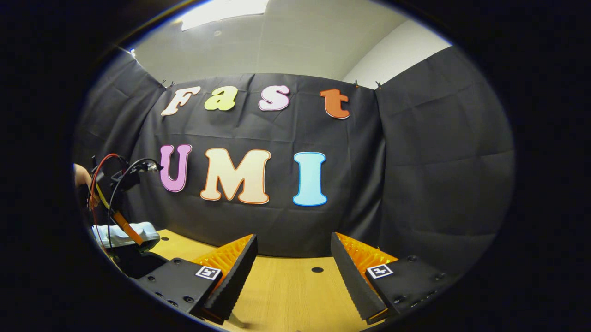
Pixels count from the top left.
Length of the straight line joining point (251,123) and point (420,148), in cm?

47.5

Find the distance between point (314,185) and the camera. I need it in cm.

36.2

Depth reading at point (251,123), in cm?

37.9

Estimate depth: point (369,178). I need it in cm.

39.5

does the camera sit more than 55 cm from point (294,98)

No.

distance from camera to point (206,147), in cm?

34.3

